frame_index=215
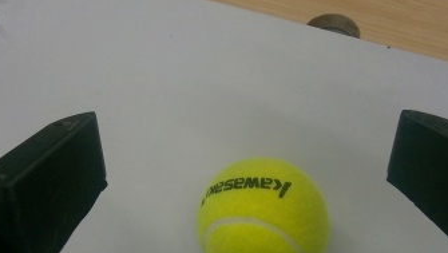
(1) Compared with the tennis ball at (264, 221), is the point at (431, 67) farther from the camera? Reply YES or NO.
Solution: YES
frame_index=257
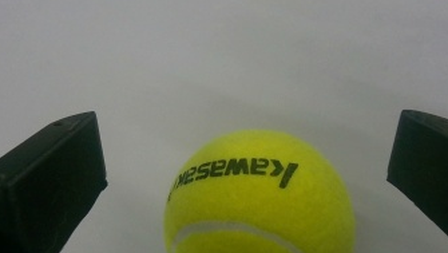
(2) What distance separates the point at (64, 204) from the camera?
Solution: 2.7 inches
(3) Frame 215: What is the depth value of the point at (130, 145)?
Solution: 8.9 inches
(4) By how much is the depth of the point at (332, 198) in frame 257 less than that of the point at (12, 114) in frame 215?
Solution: 6.8 inches
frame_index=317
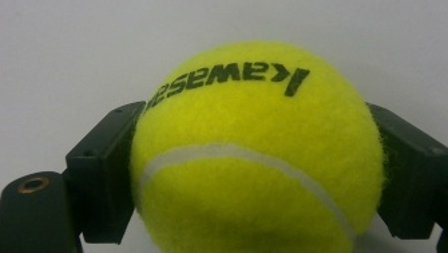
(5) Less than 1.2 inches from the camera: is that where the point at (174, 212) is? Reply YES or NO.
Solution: NO
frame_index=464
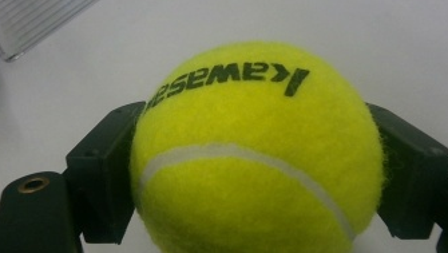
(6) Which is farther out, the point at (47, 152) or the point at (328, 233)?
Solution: The point at (47, 152)
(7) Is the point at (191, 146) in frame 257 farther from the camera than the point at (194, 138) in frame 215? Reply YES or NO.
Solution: NO
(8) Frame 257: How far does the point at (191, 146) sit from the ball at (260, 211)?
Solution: 3.4 inches
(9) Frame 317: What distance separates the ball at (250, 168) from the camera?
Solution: 2.3 inches
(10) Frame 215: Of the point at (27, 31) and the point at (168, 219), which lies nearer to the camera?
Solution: The point at (168, 219)
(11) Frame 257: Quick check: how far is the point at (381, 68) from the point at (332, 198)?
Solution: 4.1 inches
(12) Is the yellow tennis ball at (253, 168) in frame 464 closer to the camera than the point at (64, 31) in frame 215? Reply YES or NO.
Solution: YES
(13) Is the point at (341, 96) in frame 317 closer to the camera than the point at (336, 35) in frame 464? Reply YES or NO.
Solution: YES
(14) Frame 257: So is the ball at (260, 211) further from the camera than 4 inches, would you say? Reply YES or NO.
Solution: NO
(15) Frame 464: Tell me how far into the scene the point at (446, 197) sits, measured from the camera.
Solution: 2.7 inches
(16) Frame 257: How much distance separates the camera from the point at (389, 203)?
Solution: 5.2 inches
